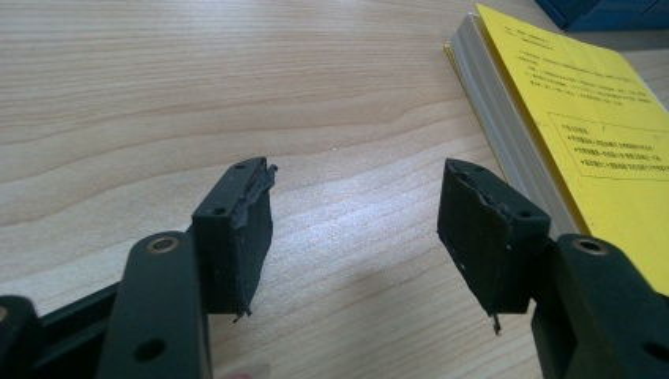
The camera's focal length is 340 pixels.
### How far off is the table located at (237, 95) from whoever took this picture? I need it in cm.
approximately 14.1 cm

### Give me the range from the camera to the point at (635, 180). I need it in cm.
approximately 16.2 cm

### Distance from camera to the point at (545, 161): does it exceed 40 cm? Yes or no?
no

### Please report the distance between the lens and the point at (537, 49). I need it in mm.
approximately 190 mm

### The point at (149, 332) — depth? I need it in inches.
approximately 2.0 in

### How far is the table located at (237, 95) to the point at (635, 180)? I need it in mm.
approximately 188 mm

